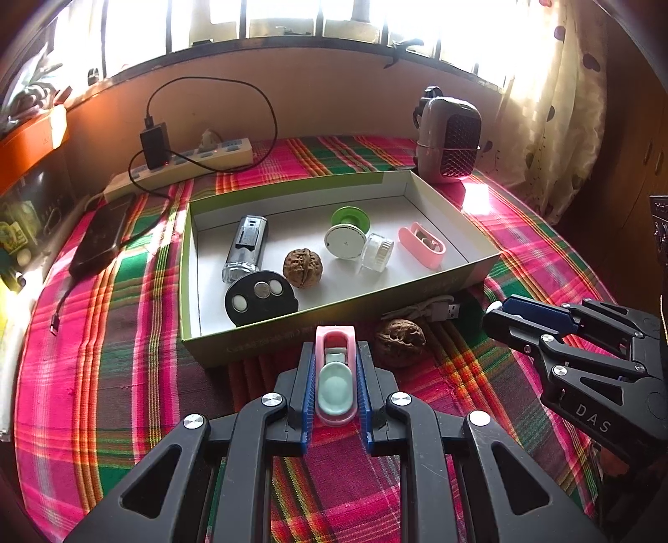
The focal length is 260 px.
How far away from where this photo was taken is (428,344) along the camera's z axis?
164mm

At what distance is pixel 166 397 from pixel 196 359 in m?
0.037

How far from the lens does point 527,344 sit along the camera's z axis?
10.4 cm

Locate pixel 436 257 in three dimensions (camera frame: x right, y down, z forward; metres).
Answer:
(0.085, -0.022, 0.202)

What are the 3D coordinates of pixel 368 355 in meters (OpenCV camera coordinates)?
(0.014, 0.030, 0.104)

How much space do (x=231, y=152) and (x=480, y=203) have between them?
37.4cm

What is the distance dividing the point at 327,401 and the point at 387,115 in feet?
1.861

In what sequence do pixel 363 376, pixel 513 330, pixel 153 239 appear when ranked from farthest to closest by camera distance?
pixel 153 239, pixel 513 330, pixel 363 376

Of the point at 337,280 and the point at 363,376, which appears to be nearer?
the point at 363,376

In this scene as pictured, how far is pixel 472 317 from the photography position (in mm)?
181

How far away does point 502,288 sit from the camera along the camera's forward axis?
8.03 inches

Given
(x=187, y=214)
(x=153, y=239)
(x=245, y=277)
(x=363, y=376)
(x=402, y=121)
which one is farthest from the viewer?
(x=402, y=121)

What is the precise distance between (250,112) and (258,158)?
0.121 m

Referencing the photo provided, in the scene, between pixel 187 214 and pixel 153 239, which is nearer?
pixel 187 214

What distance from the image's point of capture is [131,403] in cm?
11.5

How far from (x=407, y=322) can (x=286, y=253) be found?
0.116 meters

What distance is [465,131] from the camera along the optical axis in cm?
27.8

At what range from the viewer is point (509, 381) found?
5.67 inches

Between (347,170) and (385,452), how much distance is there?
353mm

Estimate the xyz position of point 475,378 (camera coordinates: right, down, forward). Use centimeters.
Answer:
(9.6, 6.4, 14.7)

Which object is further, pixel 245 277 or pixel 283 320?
pixel 245 277

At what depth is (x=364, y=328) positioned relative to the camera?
0.547ft

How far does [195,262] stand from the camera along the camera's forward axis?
0.191 metres
